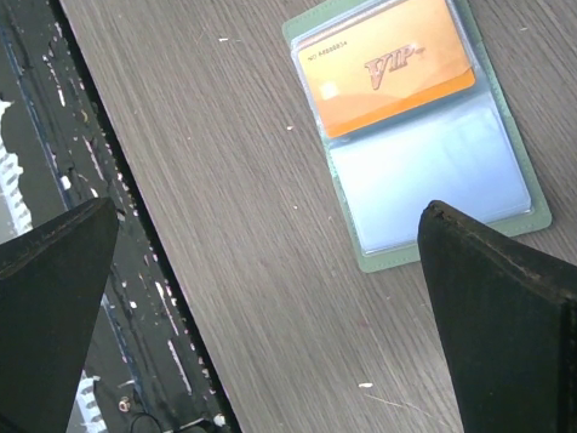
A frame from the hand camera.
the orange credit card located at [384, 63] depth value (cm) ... 28.2
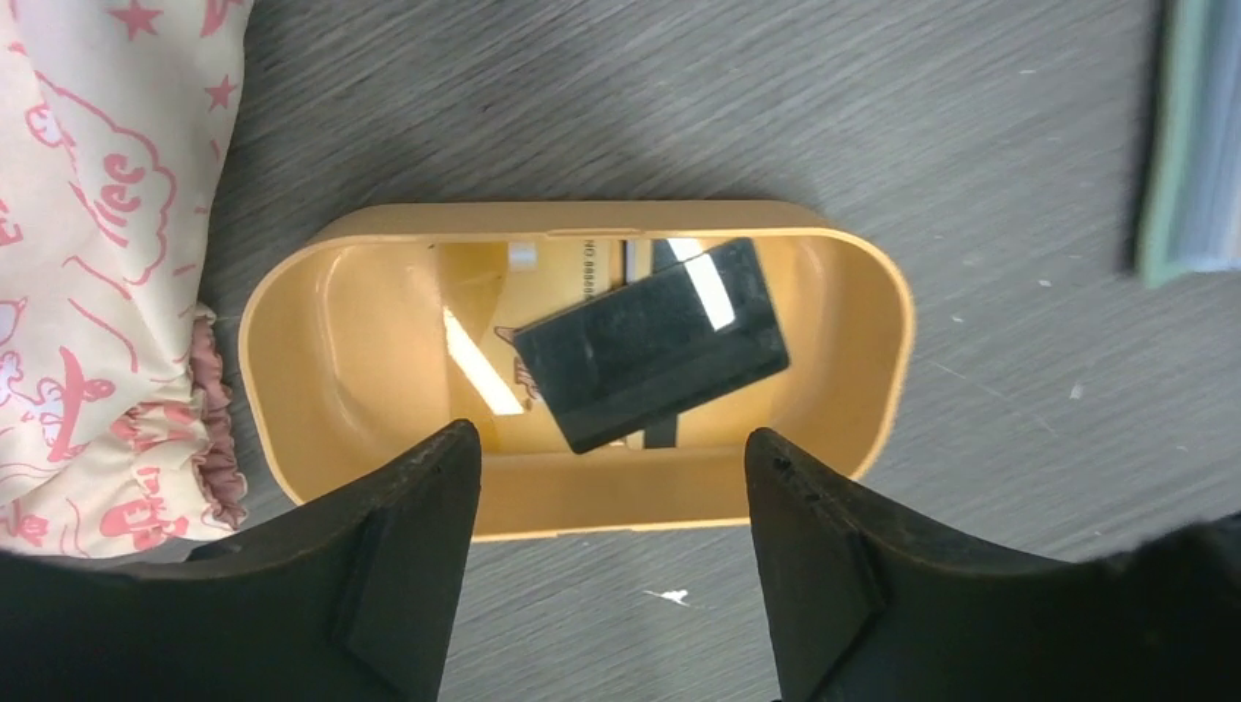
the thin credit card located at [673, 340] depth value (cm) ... 21.6
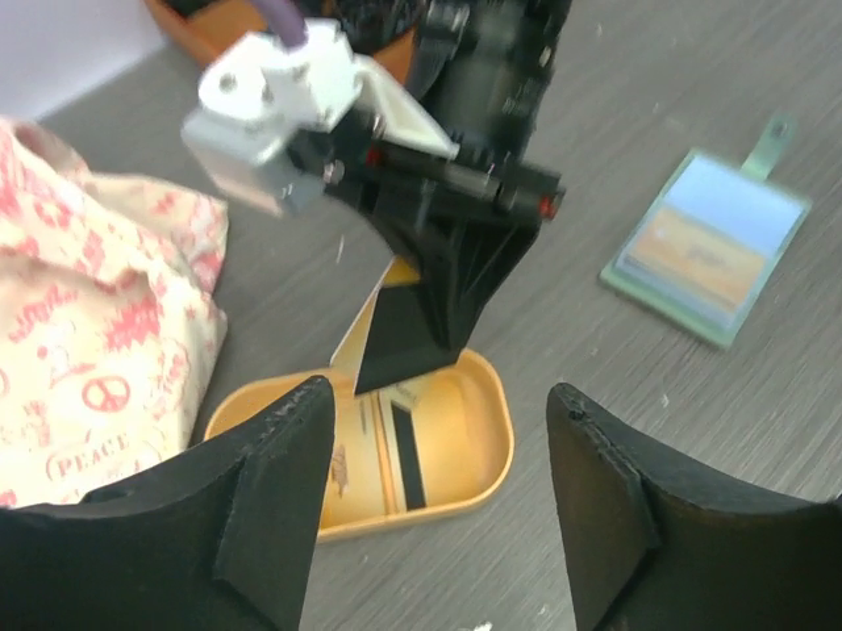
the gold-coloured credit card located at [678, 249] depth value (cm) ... 42.1
